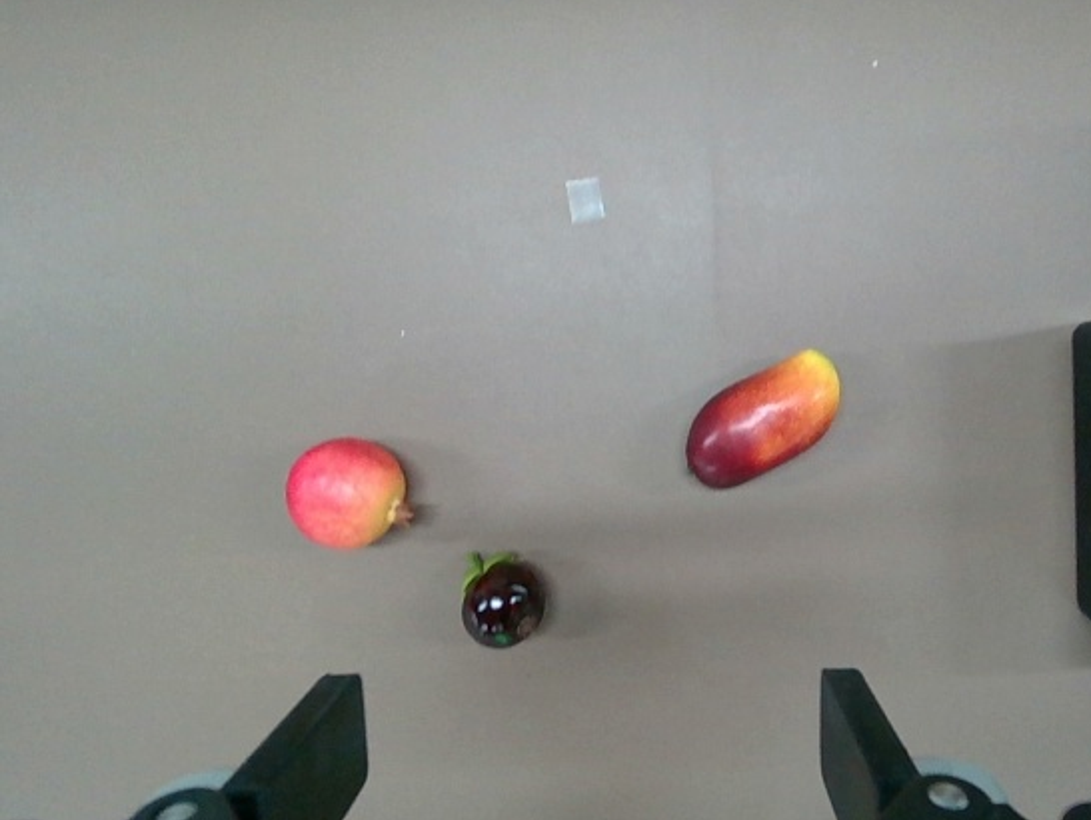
### Does the dark round fruit at x=504, y=603 measure narrower than 3.2 centimeters?
A. No
B. Yes
A

### Keeping the camera still, which direction would the oval red-and-yellow fruit at x=770, y=417 have to move to be centred left-to-right in the image? Choose left or right.
A. left
B. right
A

### With respect to the oval red-and-yellow fruit at x=770, y=417, what is the relative position of the dark round fruit at x=504, y=603 along the camera's left/right, up/down and forward/back axes?
A. left: 18.0 centimeters, up: 12.9 centimeters and forward: 1.8 centimeters
B. right: 18.0 centimeters, up: 12.9 centimeters and forward: 1.8 centimeters
C. left: 18.0 centimeters, down: 12.9 centimeters and forward: 1.8 centimeters
D. right: 18.0 centimeters, down: 12.9 centimeters and forward: 1.8 centimeters
C

### Is the oval red-and-yellow fruit at x=770, y=417 less than 3.3 centimeters in width?
A. No
B. Yes
A

